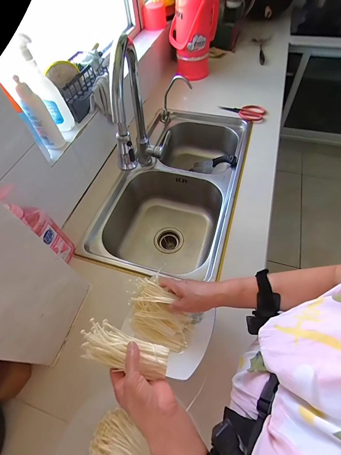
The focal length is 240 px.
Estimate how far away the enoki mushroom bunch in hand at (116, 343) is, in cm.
38.9
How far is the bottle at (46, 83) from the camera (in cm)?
63.0
